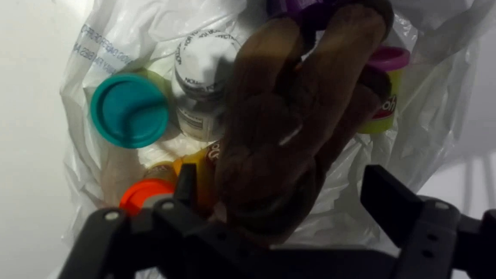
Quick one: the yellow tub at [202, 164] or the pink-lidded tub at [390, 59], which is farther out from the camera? yellow tub
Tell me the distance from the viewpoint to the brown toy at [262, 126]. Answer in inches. 5.9
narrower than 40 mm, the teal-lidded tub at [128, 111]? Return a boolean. False
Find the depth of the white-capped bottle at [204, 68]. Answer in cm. 20.3
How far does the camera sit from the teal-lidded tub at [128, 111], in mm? 210
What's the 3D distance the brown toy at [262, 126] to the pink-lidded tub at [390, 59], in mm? 118
